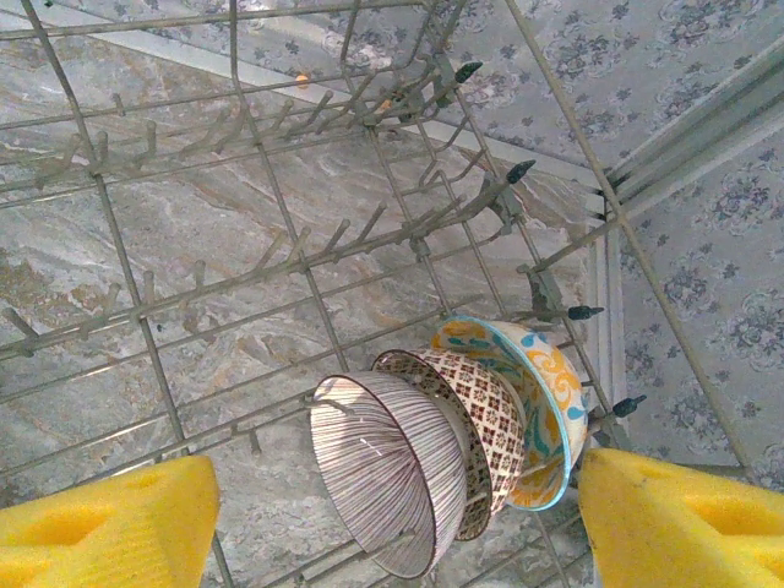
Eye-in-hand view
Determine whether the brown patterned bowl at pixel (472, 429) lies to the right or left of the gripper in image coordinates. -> right
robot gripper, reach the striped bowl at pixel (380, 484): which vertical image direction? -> down
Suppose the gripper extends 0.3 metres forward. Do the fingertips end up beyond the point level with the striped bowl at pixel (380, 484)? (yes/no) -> Yes
